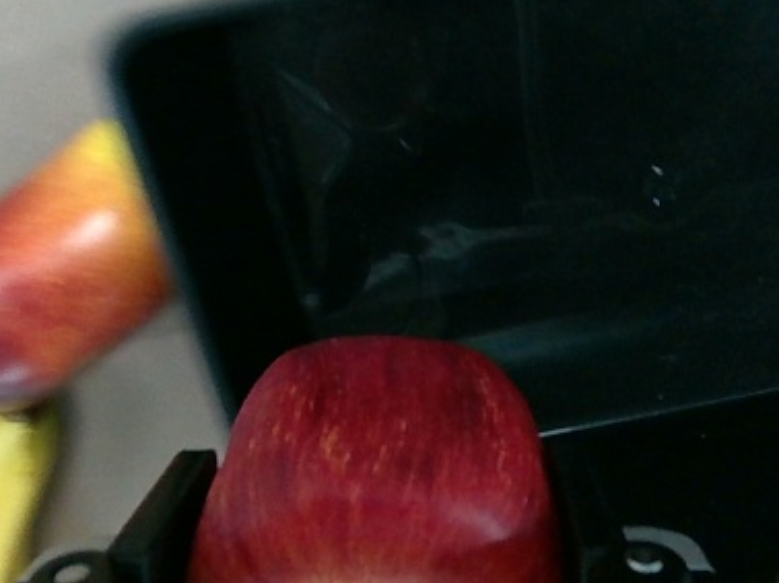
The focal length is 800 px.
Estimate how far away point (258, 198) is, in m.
0.296
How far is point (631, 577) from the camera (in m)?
0.108
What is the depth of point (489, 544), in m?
0.120
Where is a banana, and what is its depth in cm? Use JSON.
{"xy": [1, 460], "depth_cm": 30.1}
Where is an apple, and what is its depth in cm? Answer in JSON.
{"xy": [380, 516], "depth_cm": 11.8}
